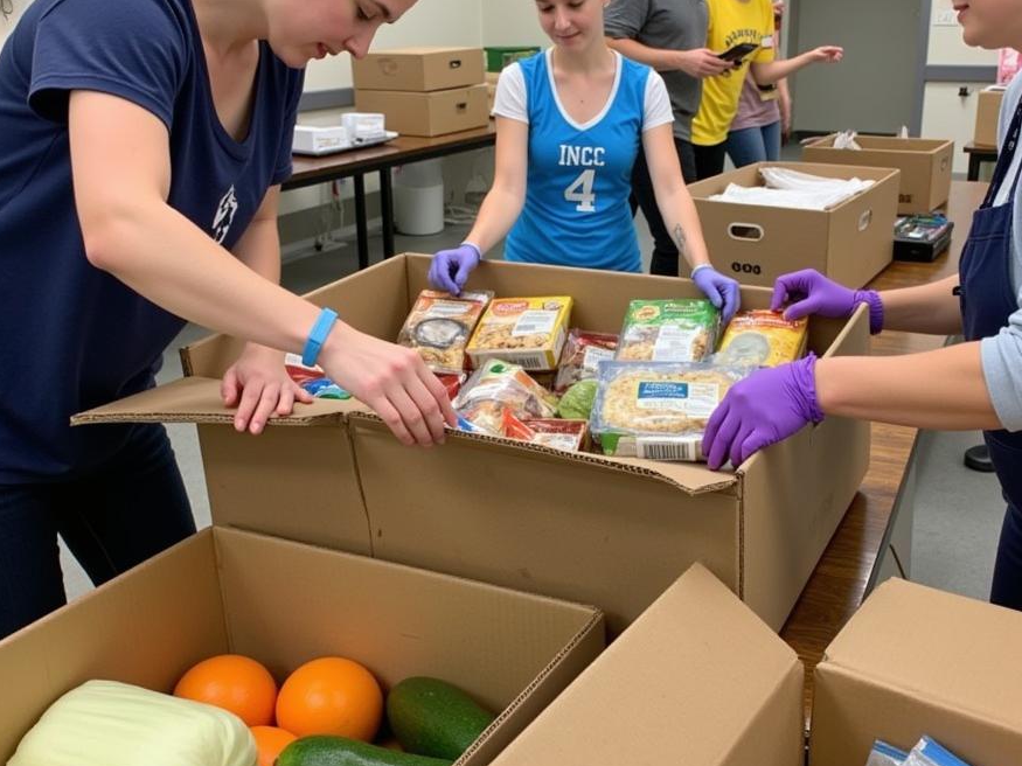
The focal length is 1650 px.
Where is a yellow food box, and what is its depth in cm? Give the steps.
Pixel: (522, 332)
Edges: (466, 349), (569, 319)
Apparent size = sqrt((569 - 466)**2 + (349 - 319)**2) = 107 px
Real size ~ 14.9 cm
Depth = focal length * real size / apparent size = 1650 * 14.9 / 107 = 229.8 cm
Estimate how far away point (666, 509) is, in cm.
167.1
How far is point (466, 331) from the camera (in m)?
2.342
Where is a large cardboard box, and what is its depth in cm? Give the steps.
Pixel: (521, 481)
Edges: (84, 416), (843, 510)
Apparent size = sqrt((843 - 84)**2 + (510 - 416)**2) = 765 px
Real size ~ 83.7 cm
Depth = focal length * real size / apparent size = 1650 * 83.7 / 765 = 180.5 cm
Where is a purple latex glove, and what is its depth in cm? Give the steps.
Pixel: (762, 411)
Edges: (702, 454), (814, 374)
Apparent size = sqrt((814 - 702)**2 + (454 - 374)**2) = 138 px
Real size ~ 14.1 cm
Depth = focal length * real size / apparent size = 1650 * 14.1 / 138 = 168.6 cm
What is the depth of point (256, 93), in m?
1.953
